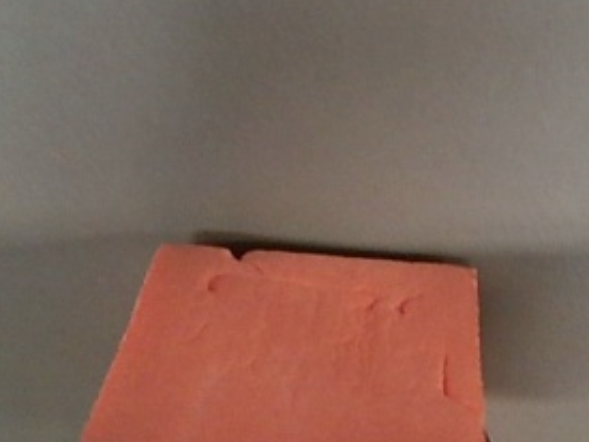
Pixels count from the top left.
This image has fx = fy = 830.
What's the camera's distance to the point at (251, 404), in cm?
13.0 cm
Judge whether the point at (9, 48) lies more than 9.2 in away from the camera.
no
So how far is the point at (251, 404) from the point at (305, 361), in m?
0.012 m
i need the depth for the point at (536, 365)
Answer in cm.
16.5 cm
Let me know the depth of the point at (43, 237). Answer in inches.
6.6 in
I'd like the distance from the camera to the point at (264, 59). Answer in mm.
142 mm
